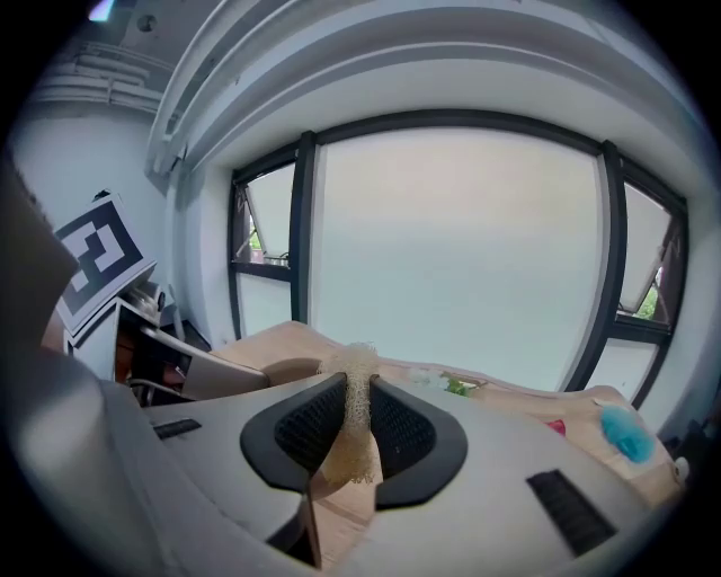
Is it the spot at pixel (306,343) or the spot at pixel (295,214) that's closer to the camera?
the spot at pixel (306,343)
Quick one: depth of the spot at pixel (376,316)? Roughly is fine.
35 inches
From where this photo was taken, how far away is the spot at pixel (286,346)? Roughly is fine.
20 inches
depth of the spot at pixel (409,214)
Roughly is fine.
29 inches
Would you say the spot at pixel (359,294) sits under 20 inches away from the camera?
nope
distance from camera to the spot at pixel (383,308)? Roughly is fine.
34 inches
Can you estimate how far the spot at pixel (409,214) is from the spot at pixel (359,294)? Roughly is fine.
19 inches
